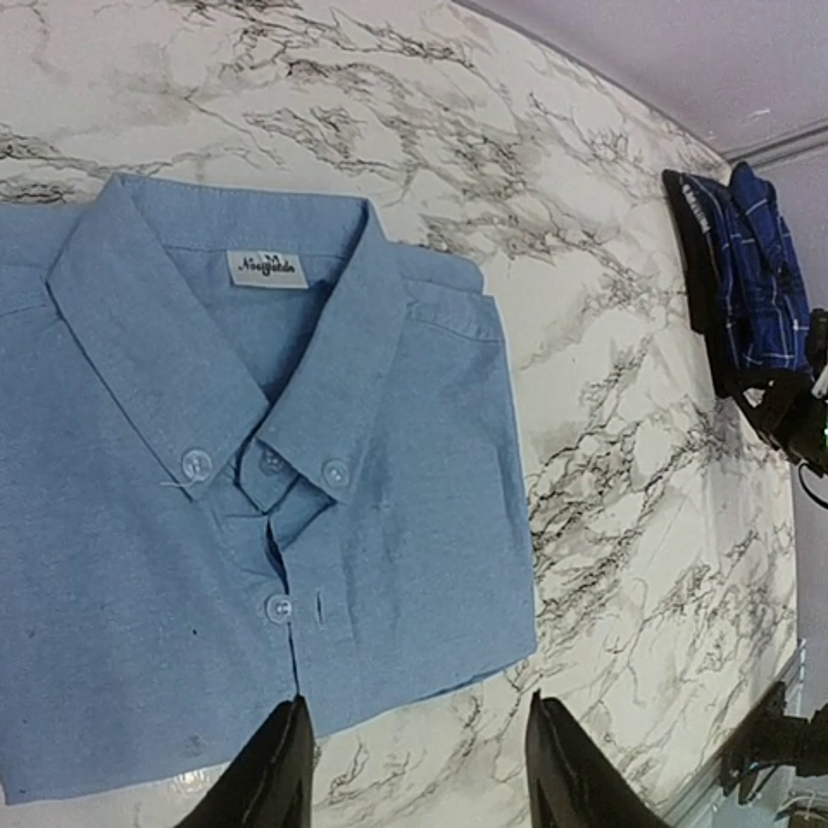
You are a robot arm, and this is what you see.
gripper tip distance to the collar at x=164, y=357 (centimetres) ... 15.5
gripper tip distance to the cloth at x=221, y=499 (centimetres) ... 14.3
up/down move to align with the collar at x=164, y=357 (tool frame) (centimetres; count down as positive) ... -2.9
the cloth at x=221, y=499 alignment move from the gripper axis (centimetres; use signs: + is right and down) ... (-7.5, 2.7)
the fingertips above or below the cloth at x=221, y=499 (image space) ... below
